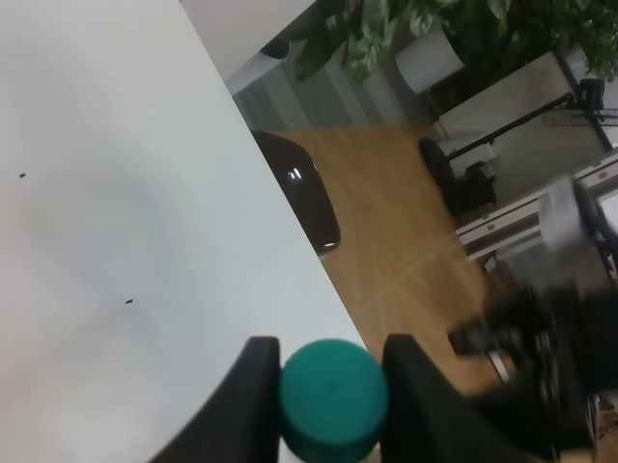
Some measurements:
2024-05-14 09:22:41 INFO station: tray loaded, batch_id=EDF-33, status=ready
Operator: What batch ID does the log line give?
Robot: EDF-33
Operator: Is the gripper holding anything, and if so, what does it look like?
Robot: Yes, it is holding a teal object with a round end between its dark fingers.
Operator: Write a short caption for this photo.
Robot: Robot gripper above a white tabletop indoors
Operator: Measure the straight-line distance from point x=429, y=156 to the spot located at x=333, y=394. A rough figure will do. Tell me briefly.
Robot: Roughly 3.5 metres.
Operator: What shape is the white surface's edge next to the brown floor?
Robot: The edge is a gentle curve.
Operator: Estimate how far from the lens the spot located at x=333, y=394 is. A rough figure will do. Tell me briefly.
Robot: 0.1 metres.
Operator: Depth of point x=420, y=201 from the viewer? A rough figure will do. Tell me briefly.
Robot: Roughly 3.1 metres from the viewpoint.
